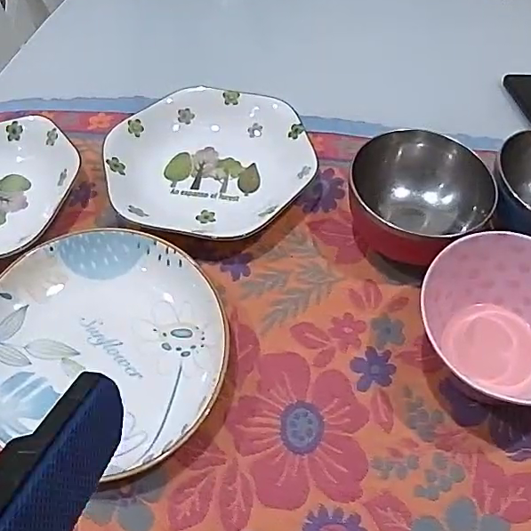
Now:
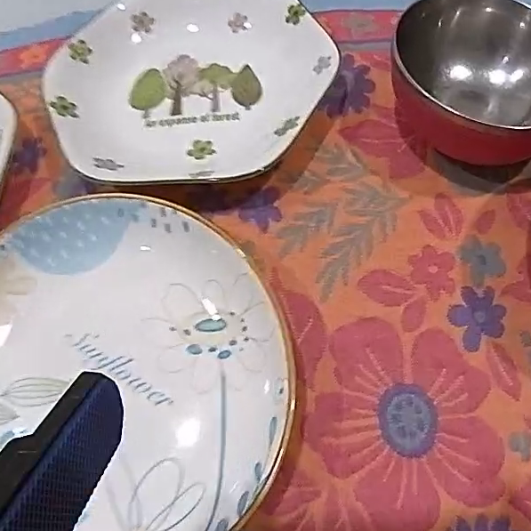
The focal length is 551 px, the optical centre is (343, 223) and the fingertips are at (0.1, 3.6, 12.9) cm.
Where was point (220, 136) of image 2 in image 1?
[221, 210]
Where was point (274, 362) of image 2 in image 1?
[214, 362]
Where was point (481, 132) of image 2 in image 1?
[399, 237]
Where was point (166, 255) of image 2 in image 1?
[162, 280]
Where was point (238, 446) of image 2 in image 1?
[177, 412]
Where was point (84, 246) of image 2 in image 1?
[108, 263]
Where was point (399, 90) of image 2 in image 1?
[351, 199]
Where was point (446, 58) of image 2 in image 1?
[392, 180]
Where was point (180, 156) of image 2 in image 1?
[190, 219]
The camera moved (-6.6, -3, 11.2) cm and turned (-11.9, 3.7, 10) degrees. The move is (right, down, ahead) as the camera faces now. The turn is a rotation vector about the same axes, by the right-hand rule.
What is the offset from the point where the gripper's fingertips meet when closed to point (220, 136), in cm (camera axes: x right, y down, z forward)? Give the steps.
In image 1: (221, 210)
Lens distortion: small
Without the rotation = (221, 210) rotated by (11.9, -3.7, -10) degrees = (169, 118)
Shift in x = 169 - 220 = -51 px
Pixels from centre = 169 - 343 = -174 px
Depth = (focal length × move right - pixels from centre × move ahead) / shift = (551 × (-6.6) - (-174) × 11.2) / (-51) = (-3636.6 - (-1948.8)) / (-51) = -1687.8 / (-51) = 33.1 cm
Right of the camera ≈ -7.6 cm
Down from the camera ≈ -5.4 cm
From the fingertips = (right, down, depth) - fingertips = (-7.6, -5.4, 33.1) - (0.1, 3.6, 12.9) = (-7.7, -9.0, 20.2) cm
Would the fingertips close on that exact spot? no
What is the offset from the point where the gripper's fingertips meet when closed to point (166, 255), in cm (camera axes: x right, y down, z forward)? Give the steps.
In image 1: (162, 280)
Lens distortion: too large to triangulate
Depth by eye ≈ 28.2 cm
Right of the camera ≈ -9.4 cm
Down from the camera ≈ 1.7 cm
From the fingertips = (right, down, depth) - fingertips = (-9.4, 1.7, 28.2) - (0.1, 3.6, 12.9) = (-9.5, -1.9, 15.3) cm
Would the fingertips close on that exact spot? no
